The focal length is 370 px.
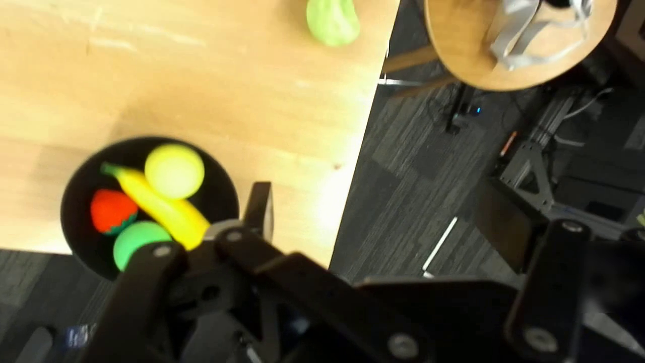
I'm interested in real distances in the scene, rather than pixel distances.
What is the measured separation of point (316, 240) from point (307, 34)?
10.61 inches

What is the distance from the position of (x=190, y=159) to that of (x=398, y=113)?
112.8cm

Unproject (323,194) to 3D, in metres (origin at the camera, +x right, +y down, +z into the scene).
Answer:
(-0.004, 0.022, 0.498)

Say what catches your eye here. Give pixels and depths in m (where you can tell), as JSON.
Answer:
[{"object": "banana", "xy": [160, 206], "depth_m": 0.398}, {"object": "floor", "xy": [398, 201], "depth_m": 1.483}, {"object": "bench", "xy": [281, 113], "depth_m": 0.462}, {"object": "yellow ball", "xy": [175, 171], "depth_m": 0.384}, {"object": "green ball", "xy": [140, 241]}]

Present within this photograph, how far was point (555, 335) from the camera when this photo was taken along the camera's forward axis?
7.2 centimetres

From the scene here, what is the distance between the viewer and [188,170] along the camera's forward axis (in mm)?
390

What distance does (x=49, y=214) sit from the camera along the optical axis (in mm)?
413

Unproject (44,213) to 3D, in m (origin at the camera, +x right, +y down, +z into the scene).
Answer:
(-0.315, 0.040, 0.411)

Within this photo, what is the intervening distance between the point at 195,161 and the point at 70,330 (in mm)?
1196

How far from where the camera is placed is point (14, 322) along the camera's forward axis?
1171 mm

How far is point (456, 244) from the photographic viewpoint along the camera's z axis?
1593 millimetres

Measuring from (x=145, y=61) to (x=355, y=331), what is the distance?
428 millimetres

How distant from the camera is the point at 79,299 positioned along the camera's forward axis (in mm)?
1205

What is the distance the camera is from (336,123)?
484 mm

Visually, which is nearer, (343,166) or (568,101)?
(343,166)

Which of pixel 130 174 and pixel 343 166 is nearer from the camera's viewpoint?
pixel 130 174

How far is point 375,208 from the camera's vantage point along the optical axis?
1.460m

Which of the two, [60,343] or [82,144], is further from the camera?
[60,343]
